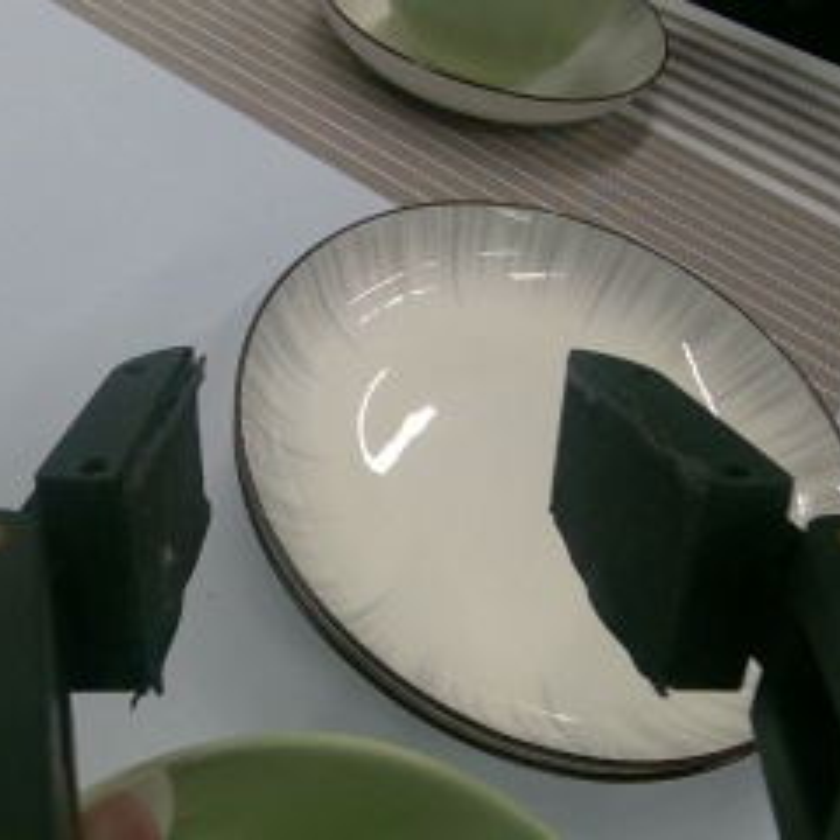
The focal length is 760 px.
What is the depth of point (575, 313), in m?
0.269
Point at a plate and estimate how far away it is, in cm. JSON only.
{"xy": [428, 316], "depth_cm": 26.0}
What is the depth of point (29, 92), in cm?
32.3
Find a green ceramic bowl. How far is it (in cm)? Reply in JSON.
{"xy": [267, 785], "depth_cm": 11.7}
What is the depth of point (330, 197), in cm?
31.3
